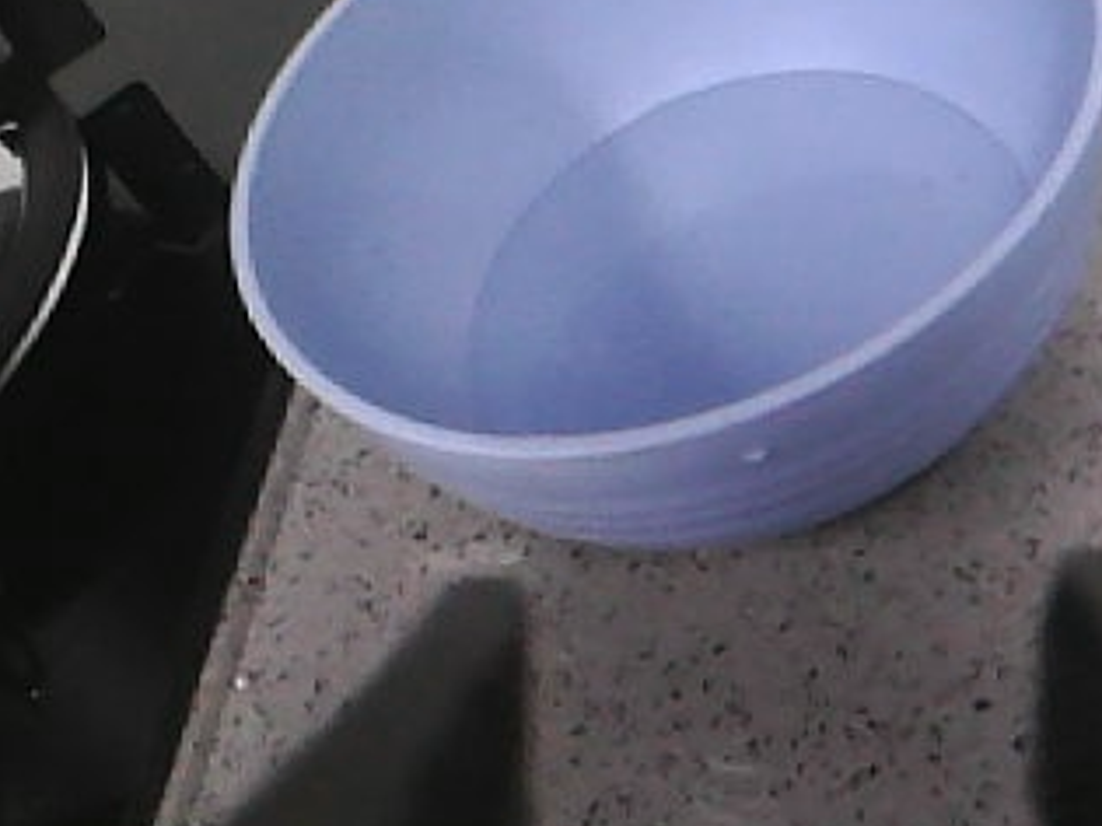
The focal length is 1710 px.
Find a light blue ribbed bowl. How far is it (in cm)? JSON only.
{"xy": [666, 197], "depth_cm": 34.5}
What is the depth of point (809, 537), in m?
0.300
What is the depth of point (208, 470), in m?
0.345
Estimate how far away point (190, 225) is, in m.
0.397
